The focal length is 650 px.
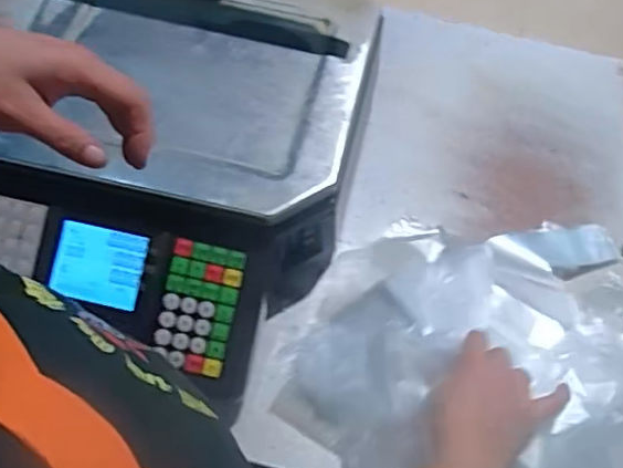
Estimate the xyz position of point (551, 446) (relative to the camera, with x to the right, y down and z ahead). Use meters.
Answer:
(0.207, 0.180, 0.567)

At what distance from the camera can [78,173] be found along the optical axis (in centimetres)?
59.2

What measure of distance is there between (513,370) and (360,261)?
0.18 meters

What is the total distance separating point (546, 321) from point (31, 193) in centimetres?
53.4

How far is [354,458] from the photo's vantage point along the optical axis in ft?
2.02

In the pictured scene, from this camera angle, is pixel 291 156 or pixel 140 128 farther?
pixel 291 156

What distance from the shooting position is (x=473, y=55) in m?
0.83

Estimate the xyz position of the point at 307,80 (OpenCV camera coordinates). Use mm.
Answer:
(-3, -155, 642)

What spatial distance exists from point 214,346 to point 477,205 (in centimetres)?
35.0

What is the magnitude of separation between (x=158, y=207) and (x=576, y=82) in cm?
56.4

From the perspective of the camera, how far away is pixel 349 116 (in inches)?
24.30

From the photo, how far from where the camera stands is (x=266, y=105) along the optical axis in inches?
24.66

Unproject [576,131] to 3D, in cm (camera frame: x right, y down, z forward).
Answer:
(33.6, -13.0, 79.5)

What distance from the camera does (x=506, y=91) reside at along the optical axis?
2.682 feet

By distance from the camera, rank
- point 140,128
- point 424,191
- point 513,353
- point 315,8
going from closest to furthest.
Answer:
point 140,128 → point 513,353 → point 315,8 → point 424,191

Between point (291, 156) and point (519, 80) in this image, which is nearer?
point (291, 156)

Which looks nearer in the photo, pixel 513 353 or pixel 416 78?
pixel 513 353

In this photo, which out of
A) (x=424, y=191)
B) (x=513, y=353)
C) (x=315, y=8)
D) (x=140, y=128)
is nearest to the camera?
(x=140, y=128)

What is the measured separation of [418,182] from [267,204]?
25.8cm

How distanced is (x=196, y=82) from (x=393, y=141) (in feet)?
0.89

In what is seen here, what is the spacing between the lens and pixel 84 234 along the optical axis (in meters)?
0.63

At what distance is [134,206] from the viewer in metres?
0.60

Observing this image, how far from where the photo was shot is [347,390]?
62.0cm
